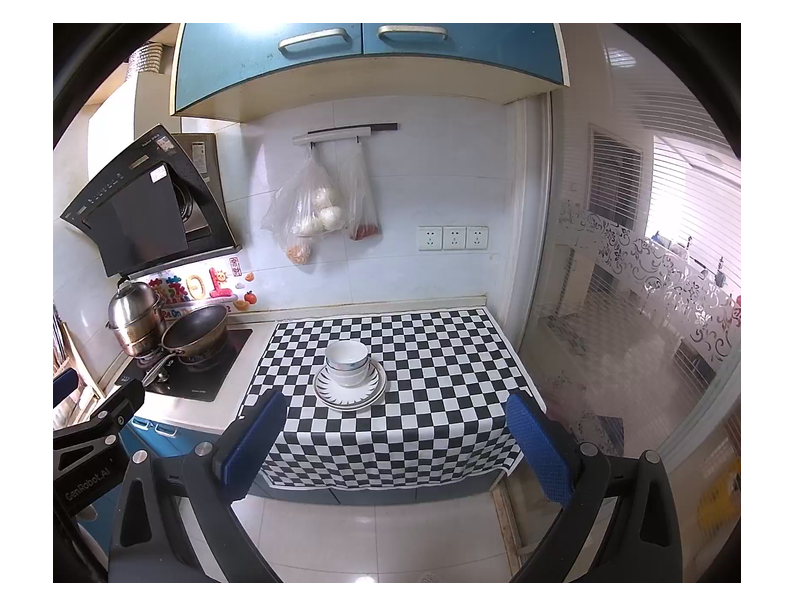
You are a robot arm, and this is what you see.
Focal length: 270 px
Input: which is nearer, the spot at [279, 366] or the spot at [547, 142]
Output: spot at [547, 142]
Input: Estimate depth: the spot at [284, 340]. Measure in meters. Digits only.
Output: 0.949
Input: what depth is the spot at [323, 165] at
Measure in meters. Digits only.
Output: 0.750
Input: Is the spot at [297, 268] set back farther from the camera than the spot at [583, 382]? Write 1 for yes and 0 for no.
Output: 1
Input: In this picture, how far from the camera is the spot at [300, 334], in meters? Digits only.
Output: 0.980
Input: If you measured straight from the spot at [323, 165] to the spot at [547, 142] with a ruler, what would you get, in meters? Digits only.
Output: 0.719
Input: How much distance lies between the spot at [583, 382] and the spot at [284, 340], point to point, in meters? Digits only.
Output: 1.024
